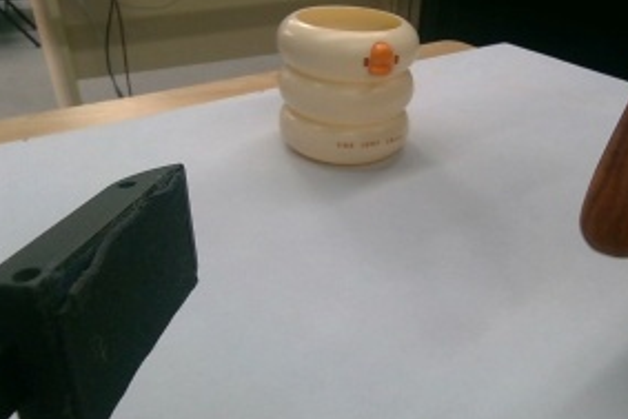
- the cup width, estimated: 0.096 metres
